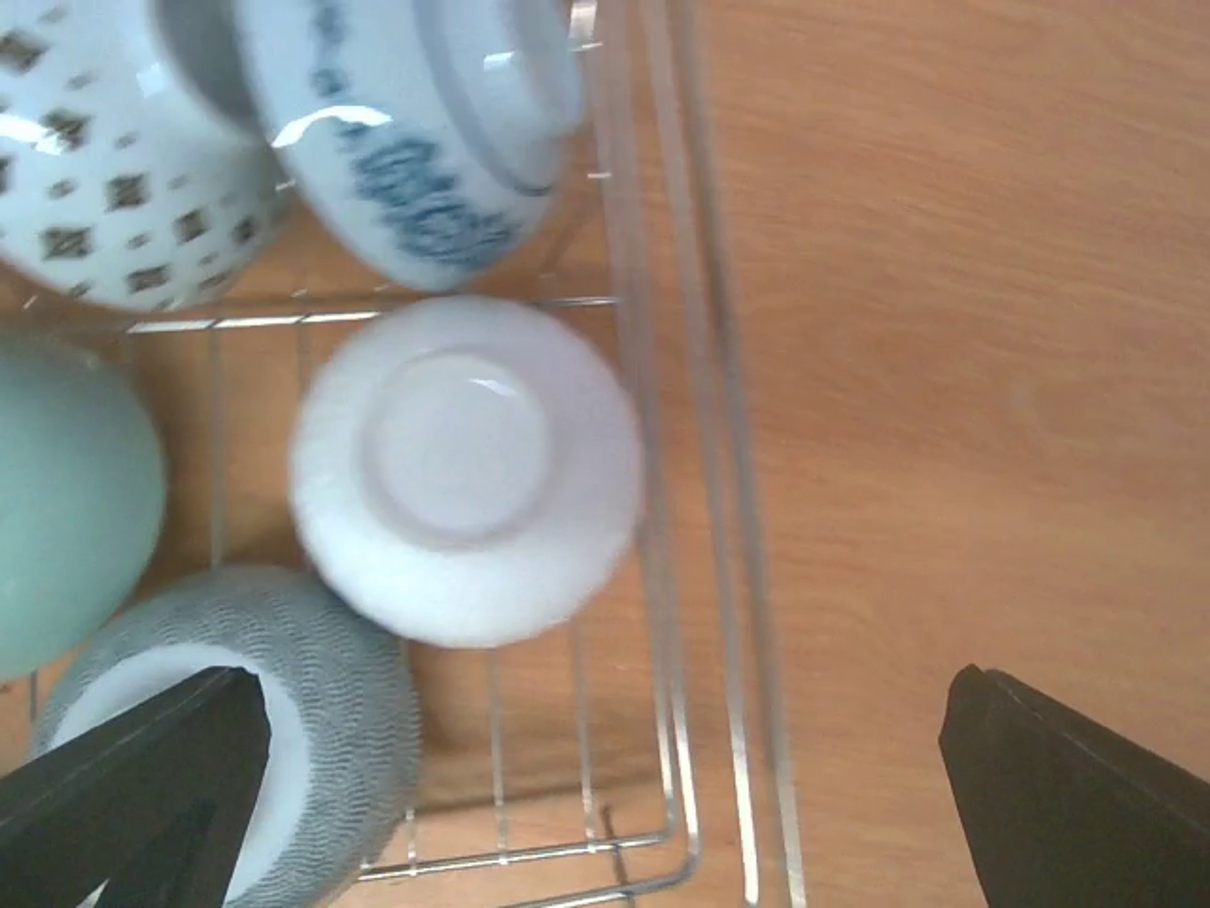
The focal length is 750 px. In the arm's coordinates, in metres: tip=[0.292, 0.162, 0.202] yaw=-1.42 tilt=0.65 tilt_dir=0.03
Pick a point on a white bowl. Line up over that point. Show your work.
White bowl: at (467, 453)
Spot straight below the gripper: (561, 632)
Offset right in the picture ≈ -0.029 m
Offset up in the picture ≈ 0.054 m
Picture right, in the arm's axes = (cos(yaw), sin(yaw)) = (cos(-1.42), sin(-1.42)) = (0.150, -0.989)
Picture up, in the arm's axes = (-sin(yaw), cos(yaw)) = (0.989, 0.150)
Move = offset right × picture right + offset up × picture up = -0.029 × (0.150, -0.989) + 0.054 × (0.989, 0.150) = (0.049, 0.037) m
New position = tip + move = (0.292, 0.162) + (0.049, 0.037) = (0.341, 0.199) m
Distance to move = √(0.049² + 0.037²) = 0.061 m
Lined up already (within 0.02 m)? 0.061 ≥ 0.02, so no
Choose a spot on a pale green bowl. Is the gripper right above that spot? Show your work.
Pale green bowl: at (82, 454)
Spot straight below the gripper: (561, 632)
Offset right in the picture ≈ -0.147 m
Offset up in the picture ≈ 0.056 m
Picture right, in the arm's axes = (cos(yaw), sin(yaw)) = (cos(-1.42), sin(-1.42)) = (0.150, -0.989)
Picture up, in the arm's axes = (-sin(yaw), cos(yaw)) = (0.989, 0.150)
Move = offset right × picture right + offset up × picture up = -0.147 × (0.150, -0.989) + 0.056 × (0.989, 0.150) = (0.033, 0.154) m
New position = tip + move = (0.292, 0.162) + (0.033, 0.154) = (0.325, 0.316) m
Distance to move = √(0.033² + 0.154²) = 0.157 m
Lined up (within 0.02 m)? 0.157 ≥ 0.02, so no
